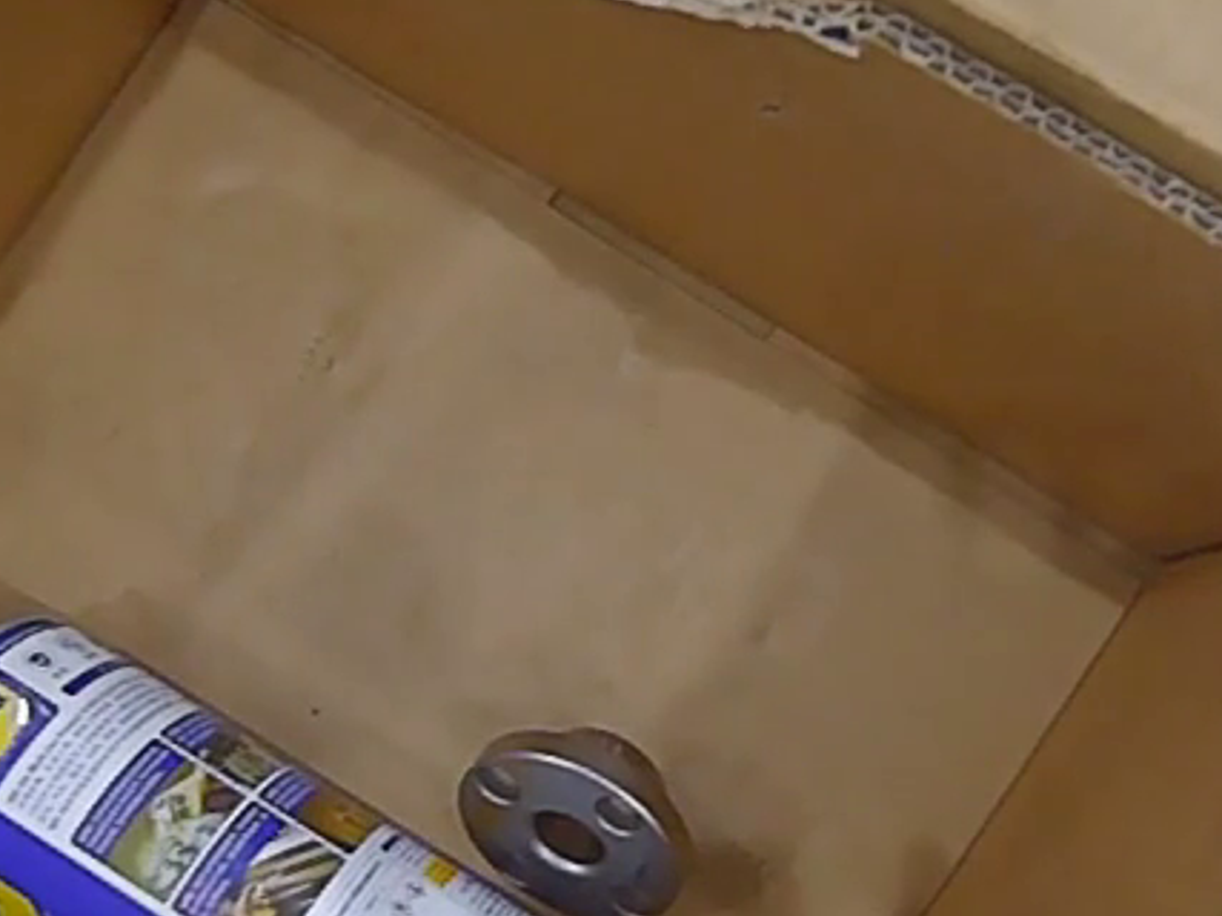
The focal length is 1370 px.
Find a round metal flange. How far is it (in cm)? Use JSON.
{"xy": [570, 831], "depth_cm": 31.5}
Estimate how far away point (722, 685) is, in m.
0.337
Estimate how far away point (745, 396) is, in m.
0.339
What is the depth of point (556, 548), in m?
0.341
